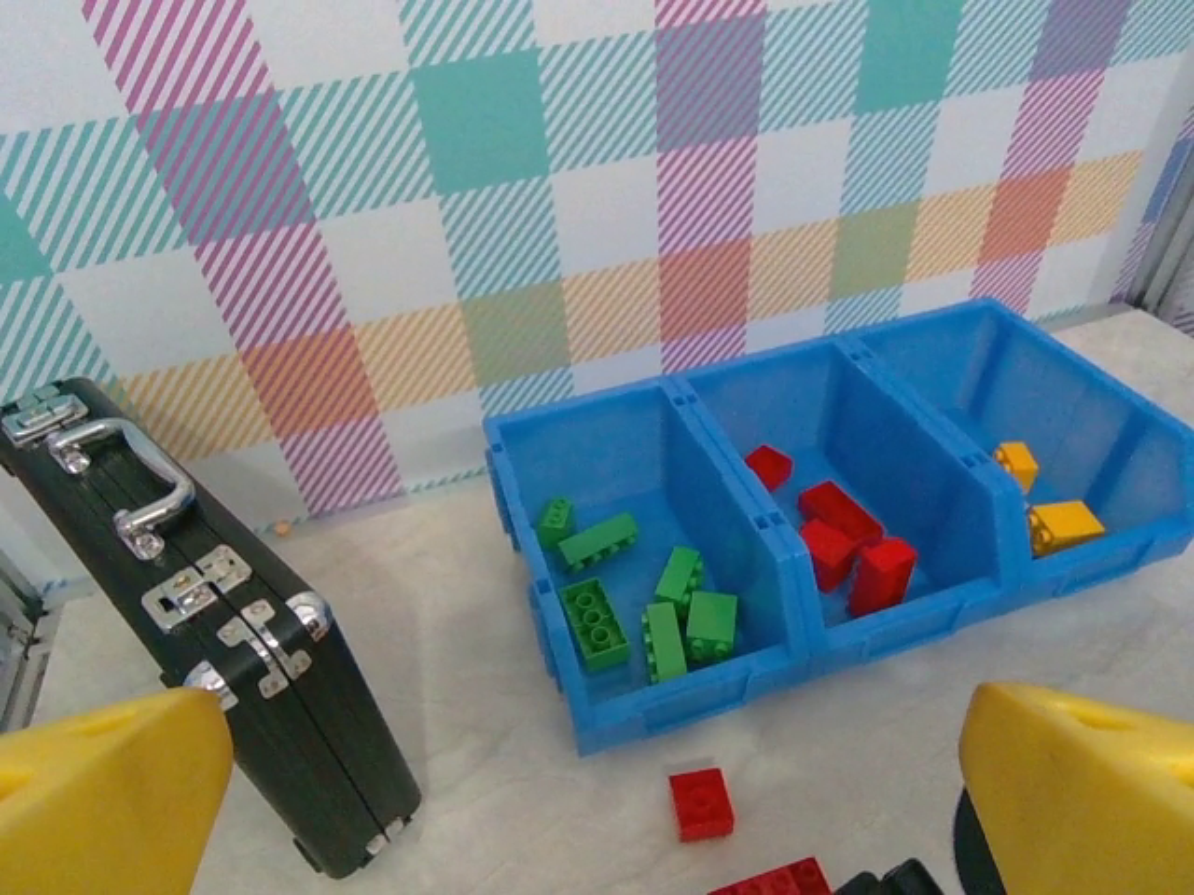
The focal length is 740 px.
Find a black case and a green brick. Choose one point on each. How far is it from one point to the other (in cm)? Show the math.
Black case: pixel (226, 616), depth ≈ 30.6 cm
Green brick: pixel (594, 625), depth ≈ 51.7 cm
Offset across the image ≈ 16.6 cm
Depth offset = 51.7 - 30.6 = 21.1 cm
Distance = sqrt(offset across the image^2 + depth offset^2) = sqrt(16.6^2 + 21.1^2) = 26.8 cm
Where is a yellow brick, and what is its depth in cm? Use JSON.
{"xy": [1058, 526], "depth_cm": 53.6}
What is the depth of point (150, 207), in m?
0.485
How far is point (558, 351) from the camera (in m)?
0.655
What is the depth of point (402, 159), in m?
0.517
